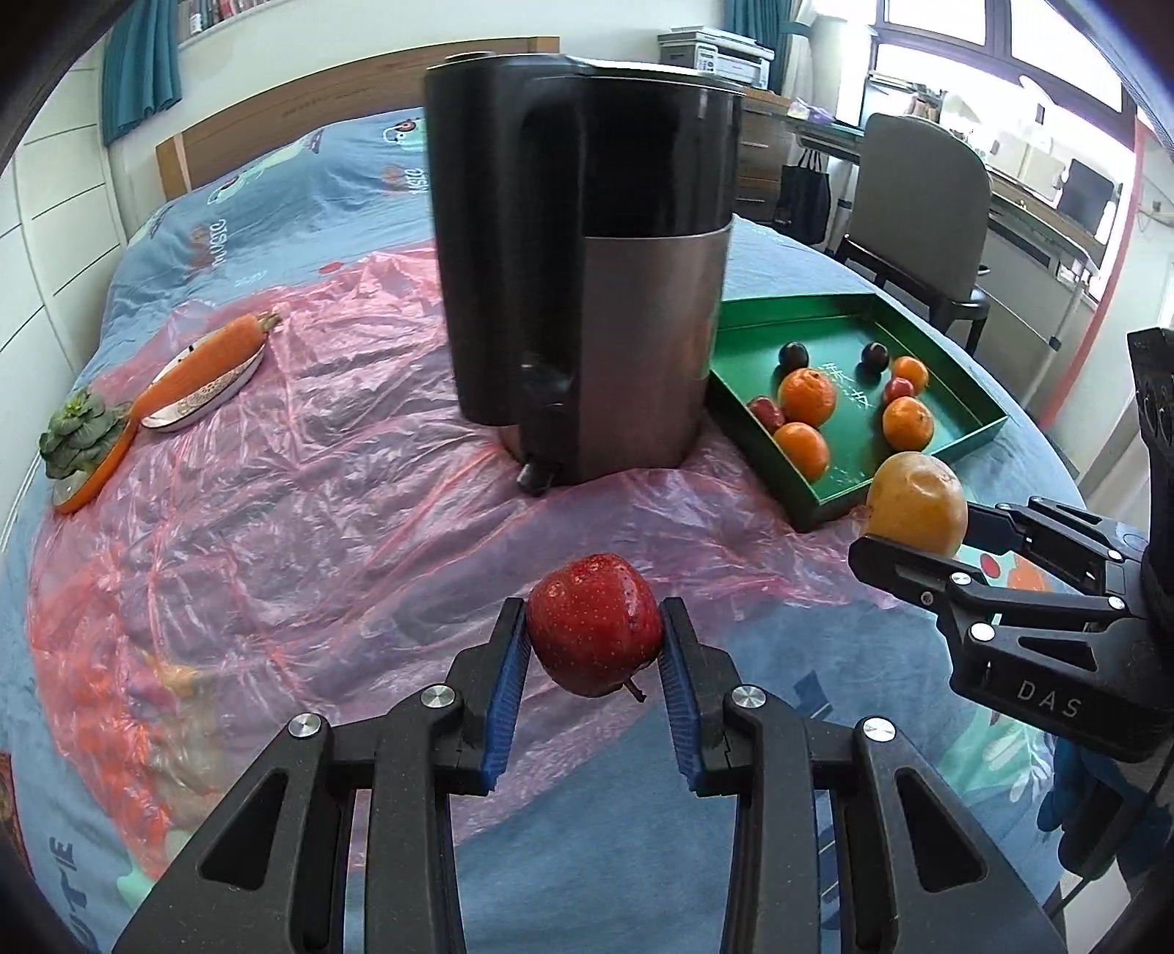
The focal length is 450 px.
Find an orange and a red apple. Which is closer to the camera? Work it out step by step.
Orange: pixel (915, 494), depth ≈ 12.7 cm
Red apple: pixel (593, 617), depth ≈ 9.8 cm
Depths: 9.8 < 12.7
Closer: red apple
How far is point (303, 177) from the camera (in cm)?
71.3
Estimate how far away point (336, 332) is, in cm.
37.9
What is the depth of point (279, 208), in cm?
70.8
